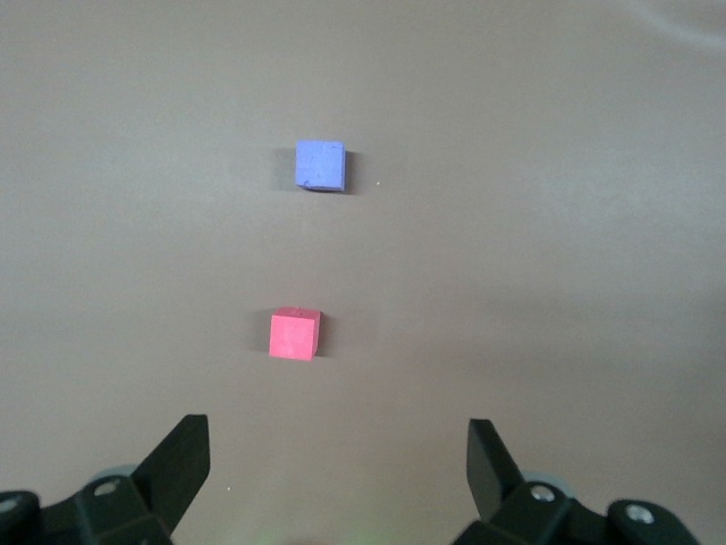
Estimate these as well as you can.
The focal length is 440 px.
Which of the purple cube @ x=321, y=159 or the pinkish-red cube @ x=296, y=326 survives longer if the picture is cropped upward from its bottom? the purple cube
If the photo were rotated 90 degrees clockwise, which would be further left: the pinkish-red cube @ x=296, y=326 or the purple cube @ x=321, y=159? the pinkish-red cube
